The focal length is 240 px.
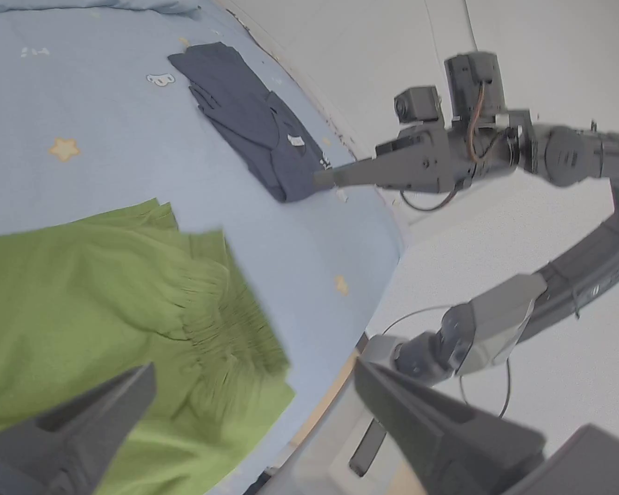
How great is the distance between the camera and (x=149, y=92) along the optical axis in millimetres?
289

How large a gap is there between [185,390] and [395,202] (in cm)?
75.2

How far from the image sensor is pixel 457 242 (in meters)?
0.70

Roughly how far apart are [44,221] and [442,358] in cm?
51.0

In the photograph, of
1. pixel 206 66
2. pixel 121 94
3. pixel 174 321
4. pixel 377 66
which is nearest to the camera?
pixel 174 321

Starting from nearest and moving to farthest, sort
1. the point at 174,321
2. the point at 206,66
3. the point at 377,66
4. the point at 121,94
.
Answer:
the point at 174,321 → the point at 121,94 → the point at 206,66 → the point at 377,66

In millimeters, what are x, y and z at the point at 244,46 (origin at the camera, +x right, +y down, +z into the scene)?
(-175, -649, 614)

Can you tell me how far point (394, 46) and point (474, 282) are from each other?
73.9cm

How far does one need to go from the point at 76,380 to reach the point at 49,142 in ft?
0.85

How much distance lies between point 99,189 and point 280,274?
0.25m

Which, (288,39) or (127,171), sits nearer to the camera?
(127,171)

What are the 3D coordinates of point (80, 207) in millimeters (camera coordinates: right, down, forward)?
(-226, -41, 171)

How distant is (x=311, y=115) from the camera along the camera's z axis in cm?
67.6

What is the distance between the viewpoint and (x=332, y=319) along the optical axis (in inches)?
14.69

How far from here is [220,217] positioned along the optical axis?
0.977 feet

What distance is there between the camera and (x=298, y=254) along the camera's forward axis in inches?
14.79

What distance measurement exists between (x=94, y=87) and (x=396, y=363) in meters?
0.64

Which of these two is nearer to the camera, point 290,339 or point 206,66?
point 290,339

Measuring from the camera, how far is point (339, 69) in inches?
26.83

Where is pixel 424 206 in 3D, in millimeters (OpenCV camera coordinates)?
(359, -123, 726)

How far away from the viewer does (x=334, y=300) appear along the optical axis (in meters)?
0.39

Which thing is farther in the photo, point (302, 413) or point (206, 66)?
point (206, 66)

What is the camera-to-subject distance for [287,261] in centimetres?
35.2
